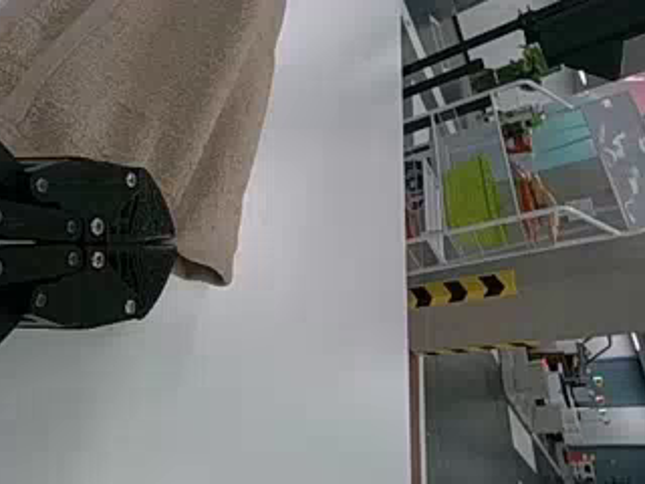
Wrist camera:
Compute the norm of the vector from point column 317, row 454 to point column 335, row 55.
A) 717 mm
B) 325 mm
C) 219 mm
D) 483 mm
D)
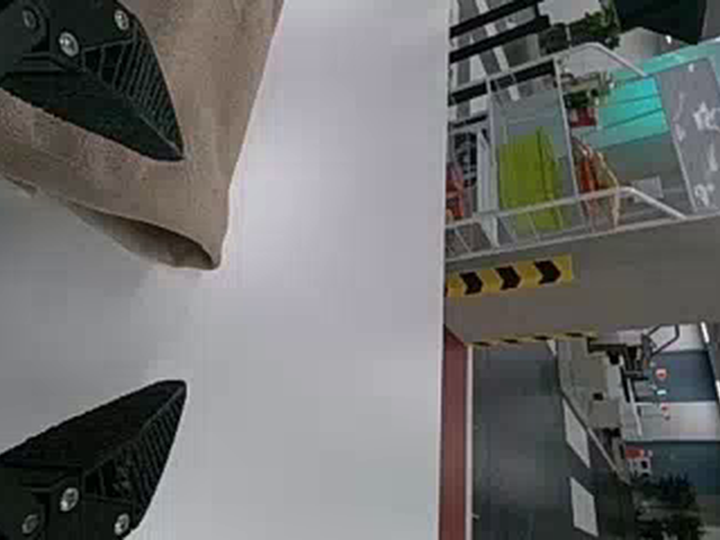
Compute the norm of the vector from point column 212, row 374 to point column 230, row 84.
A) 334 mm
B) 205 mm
B)
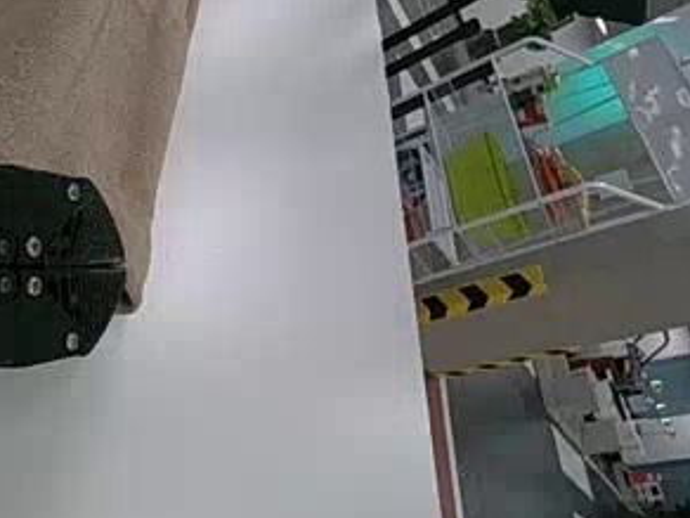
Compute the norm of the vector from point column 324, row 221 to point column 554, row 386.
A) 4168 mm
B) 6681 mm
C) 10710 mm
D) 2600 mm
B)
